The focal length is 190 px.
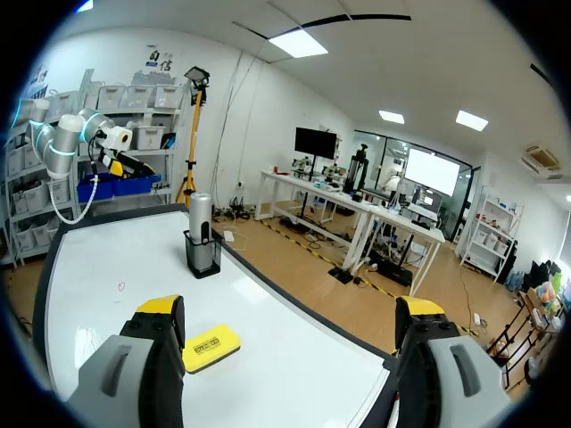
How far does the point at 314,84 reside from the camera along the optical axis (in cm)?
318.7

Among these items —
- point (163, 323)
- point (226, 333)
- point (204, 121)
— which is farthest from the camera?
point (204, 121)

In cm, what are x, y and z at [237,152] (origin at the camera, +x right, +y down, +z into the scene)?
(-82.7, -103.3, 277.0)

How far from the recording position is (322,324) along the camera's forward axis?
1.139 ft

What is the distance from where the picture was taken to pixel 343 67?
222.4 centimetres

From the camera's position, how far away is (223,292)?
0.378m

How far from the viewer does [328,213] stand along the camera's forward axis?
379.6cm

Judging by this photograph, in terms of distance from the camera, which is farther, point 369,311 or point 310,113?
point 310,113

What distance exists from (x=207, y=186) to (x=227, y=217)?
54.8 centimetres

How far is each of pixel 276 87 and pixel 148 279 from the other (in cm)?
349.1

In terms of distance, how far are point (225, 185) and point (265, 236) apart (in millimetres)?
1114

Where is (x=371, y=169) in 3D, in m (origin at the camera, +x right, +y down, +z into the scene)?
(2.576, -1.532, 5.425)

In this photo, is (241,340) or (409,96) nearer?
(241,340)

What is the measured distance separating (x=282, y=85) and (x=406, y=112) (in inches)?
110.46

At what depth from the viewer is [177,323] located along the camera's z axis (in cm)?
6.7

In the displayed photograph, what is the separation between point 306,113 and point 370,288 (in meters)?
3.547

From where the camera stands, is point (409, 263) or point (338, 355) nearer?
point (338, 355)

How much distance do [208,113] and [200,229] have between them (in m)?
2.498

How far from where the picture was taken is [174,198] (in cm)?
182.7

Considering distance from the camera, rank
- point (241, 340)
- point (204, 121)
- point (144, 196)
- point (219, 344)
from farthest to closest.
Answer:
point (204, 121), point (144, 196), point (241, 340), point (219, 344)

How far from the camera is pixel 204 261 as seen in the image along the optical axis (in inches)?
15.63

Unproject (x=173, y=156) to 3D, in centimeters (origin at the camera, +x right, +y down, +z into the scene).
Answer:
(-120.0, -63.6, 159.3)

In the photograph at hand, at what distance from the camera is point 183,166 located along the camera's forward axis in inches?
84.61
